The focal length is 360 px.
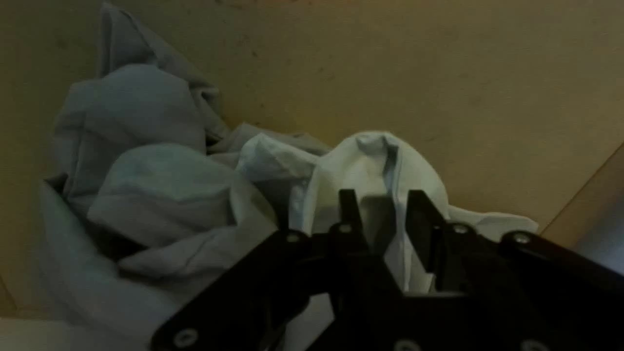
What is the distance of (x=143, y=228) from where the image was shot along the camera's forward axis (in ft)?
0.543

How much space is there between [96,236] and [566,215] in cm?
38.5

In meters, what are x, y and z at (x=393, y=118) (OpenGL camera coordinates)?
(0.058, 0.043, -0.263)

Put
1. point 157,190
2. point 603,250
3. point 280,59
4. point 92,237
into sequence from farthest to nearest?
point 603,250, point 280,59, point 92,237, point 157,190

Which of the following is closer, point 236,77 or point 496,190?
point 236,77

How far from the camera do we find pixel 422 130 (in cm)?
27.1

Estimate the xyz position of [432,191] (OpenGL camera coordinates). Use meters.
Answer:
(0.064, -0.008, -0.191)

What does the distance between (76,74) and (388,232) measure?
0.218 m

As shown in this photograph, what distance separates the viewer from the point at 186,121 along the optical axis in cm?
21.3

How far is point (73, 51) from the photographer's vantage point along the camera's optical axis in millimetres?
221

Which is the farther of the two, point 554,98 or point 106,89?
point 554,98

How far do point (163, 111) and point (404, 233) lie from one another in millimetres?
151

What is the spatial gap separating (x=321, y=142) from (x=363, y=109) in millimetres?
39

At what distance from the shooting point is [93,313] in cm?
17.2

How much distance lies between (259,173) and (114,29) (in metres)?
0.121

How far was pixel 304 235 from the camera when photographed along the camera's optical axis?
0.122 m

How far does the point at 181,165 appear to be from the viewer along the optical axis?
16.7 cm

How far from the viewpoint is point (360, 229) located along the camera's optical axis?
129mm

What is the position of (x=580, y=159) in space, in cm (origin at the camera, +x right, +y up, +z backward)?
(22.2, 1.4, -29.8)

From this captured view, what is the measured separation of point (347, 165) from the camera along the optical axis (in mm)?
183

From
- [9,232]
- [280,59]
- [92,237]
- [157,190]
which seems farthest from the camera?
[9,232]

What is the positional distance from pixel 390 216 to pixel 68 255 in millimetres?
166

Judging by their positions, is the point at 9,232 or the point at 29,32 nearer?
the point at 29,32
